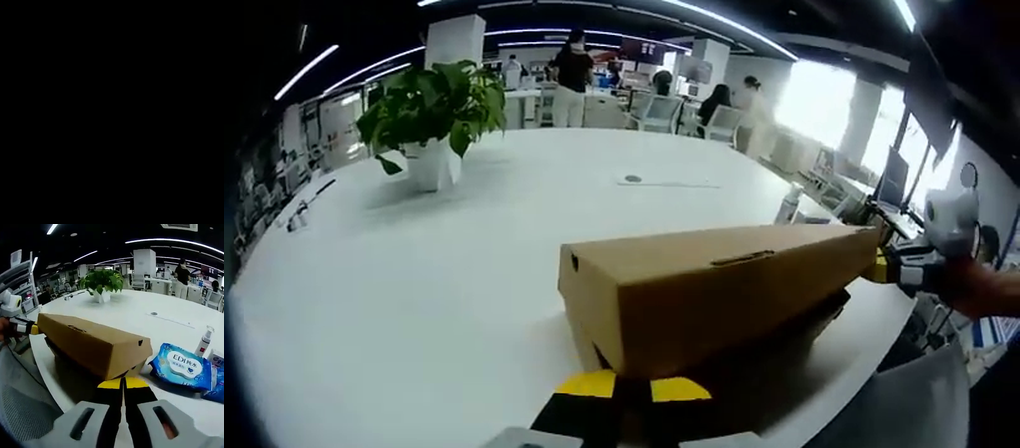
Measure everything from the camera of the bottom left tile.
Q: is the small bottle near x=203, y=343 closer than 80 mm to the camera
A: nope
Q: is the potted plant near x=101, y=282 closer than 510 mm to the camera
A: nope
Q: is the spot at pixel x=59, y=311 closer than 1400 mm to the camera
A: yep
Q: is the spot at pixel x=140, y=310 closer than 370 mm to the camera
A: nope
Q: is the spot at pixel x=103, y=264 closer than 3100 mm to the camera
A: nope
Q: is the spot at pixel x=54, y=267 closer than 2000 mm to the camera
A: nope
